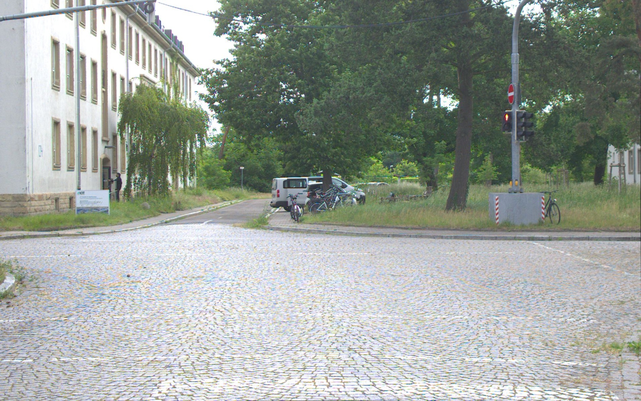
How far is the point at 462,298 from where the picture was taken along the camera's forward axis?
578 inches

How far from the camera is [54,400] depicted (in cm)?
795

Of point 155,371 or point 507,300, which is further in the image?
point 507,300

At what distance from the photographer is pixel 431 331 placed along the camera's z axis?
1151 cm

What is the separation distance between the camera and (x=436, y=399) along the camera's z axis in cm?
796

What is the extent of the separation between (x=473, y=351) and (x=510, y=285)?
21.6ft

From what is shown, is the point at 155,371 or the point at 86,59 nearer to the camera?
the point at 155,371

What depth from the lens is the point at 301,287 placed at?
630 inches

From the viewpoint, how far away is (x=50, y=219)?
41782 mm

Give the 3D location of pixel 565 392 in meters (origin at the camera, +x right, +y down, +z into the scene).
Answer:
(1.83, 1.45, 8.50)

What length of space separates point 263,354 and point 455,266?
424 inches

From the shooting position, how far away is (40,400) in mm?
8086

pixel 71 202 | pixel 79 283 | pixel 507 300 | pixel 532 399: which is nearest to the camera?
pixel 532 399

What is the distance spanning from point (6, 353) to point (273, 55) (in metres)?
42.7

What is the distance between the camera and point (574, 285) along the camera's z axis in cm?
1663

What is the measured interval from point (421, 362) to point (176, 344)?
2405mm

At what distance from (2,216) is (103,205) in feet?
26.2

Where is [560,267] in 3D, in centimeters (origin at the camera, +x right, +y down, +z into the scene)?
(424, 124, 2004)

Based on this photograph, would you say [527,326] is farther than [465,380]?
Yes

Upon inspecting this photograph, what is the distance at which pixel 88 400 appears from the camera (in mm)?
7992

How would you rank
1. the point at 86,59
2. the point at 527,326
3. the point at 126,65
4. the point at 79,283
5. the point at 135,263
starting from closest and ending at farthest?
1. the point at 527,326
2. the point at 79,283
3. the point at 135,263
4. the point at 86,59
5. the point at 126,65

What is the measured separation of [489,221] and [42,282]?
18.6 m

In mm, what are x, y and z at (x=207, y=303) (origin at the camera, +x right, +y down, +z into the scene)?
(-1353, 1295, 13970)
